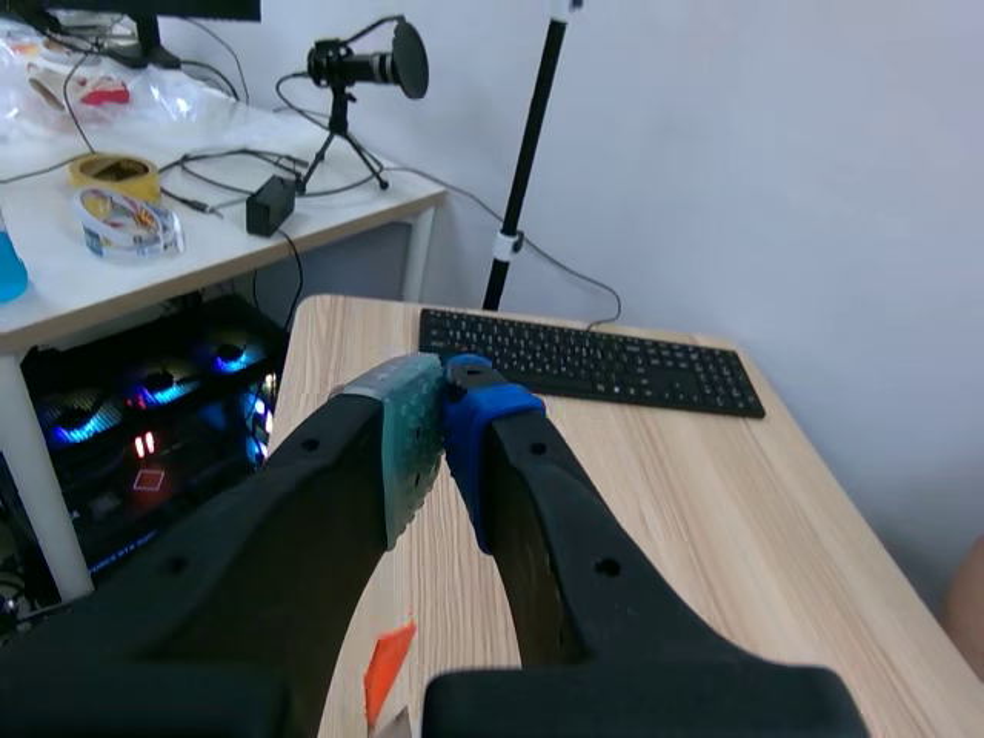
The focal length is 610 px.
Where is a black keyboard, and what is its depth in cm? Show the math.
Position in the image: (592, 362)
Opposite edges: (421, 340), (754, 389)
Apparent size = √((754 - 421)² + (389 - 340)²) = 337 px
Physical size ≈ 40.5 cm
Depth = focal length × physical size / apparent size = 610 × 40.5 / 337 = 73.3 cm
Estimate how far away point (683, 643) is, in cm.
5.7
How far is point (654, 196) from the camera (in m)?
0.82
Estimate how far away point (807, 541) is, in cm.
57.4
